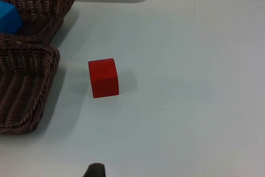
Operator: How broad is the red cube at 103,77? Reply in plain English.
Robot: I'd put it at 46 mm.
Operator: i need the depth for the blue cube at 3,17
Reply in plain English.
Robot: Approximately 591 mm.
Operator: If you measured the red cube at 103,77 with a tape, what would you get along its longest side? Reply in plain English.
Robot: Maybe 67 mm.
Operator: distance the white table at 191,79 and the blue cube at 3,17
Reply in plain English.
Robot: They're about 406 mm apart.
